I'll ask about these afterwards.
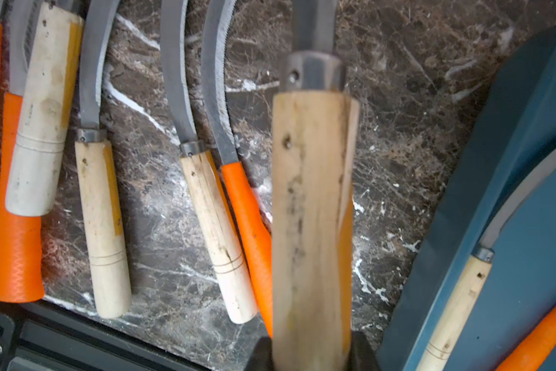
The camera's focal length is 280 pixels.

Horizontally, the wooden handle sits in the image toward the left.
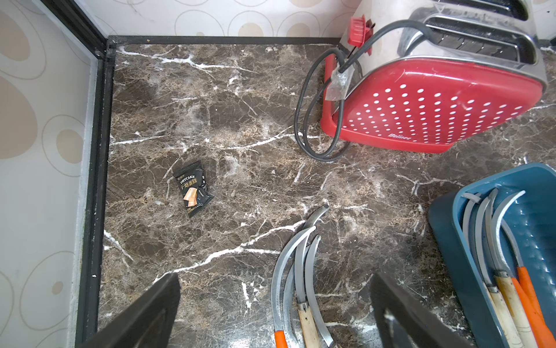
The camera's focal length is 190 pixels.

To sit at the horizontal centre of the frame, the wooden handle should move left.
